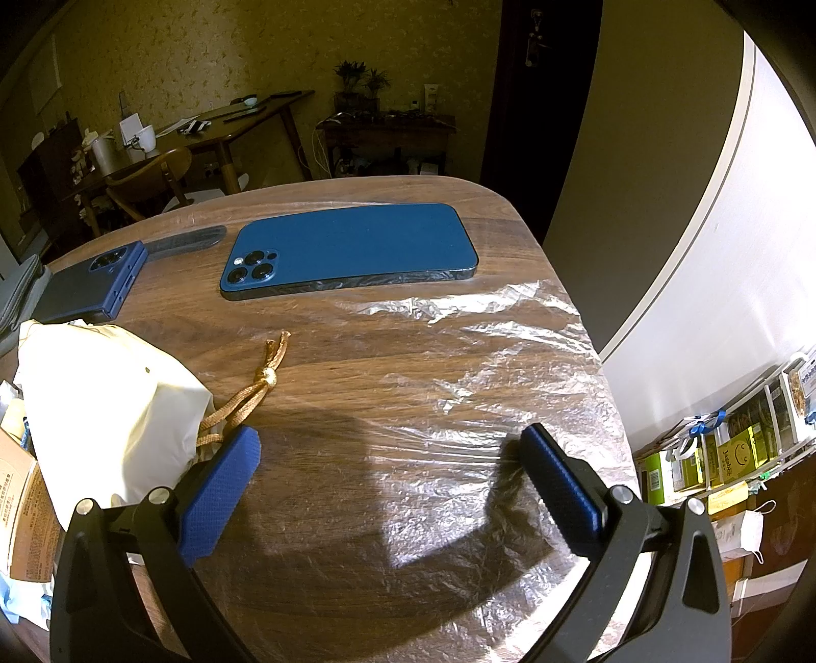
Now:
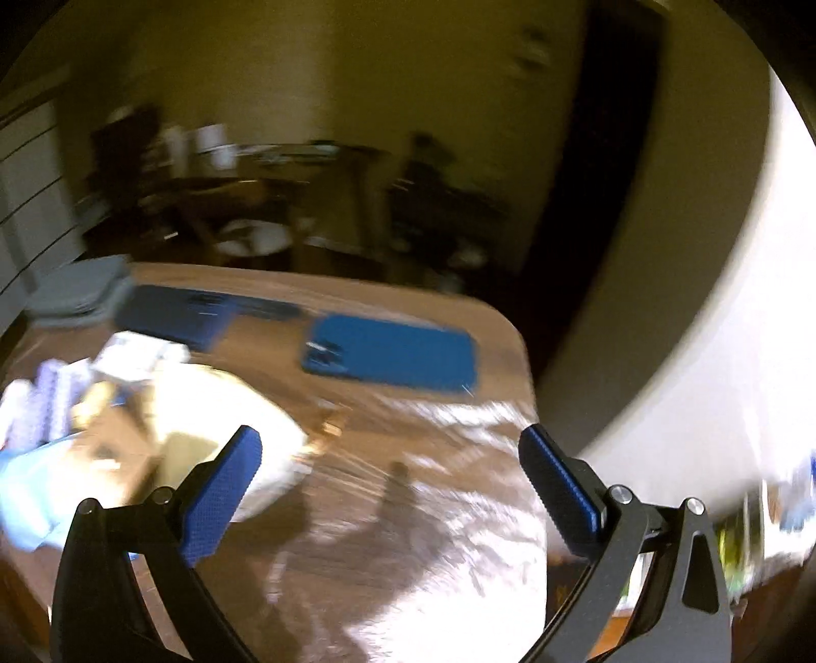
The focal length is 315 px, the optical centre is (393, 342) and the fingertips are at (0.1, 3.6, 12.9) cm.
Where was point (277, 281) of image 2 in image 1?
[197, 212]
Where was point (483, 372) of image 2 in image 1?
[484, 250]
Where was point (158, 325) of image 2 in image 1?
[66, 307]
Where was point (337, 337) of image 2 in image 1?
[266, 244]
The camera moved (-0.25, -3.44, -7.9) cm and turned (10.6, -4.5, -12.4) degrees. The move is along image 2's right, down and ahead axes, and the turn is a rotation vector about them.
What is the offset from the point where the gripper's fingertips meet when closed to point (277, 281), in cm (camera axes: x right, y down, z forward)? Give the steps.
Match in image 1: (197, 212)
Lens distortion: too large to triangulate
Depth by eye ≈ 32.0 cm
Right of the camera ≈ -12.6 cm
Down from the camera ≈ -6.7 cm
Offset = (right, down, depth) − fingertips = (-12.6, -6.7, 32.0) − (0.1, 3.6, 12.9) = (-12.7, -10.3, 19.1) cm
Would the fingertips close on that exact spot? no
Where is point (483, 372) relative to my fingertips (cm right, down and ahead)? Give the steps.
Match in image 1: (484, 250)
Lens distortion: too large to triangulate
Depth by eye ≈ 25.5 cm
Right of the camera ≈ 7.6 cm
Down from the camera ≈ 2.5 cm
Offset = (right, down, depth) − fingertips = (7.6, 2.5, 25.5) − (0.1, 3.6, 12.9) = (7.5, -1.1, 12.6) cm
Would the fingertips close on that exact spot? no
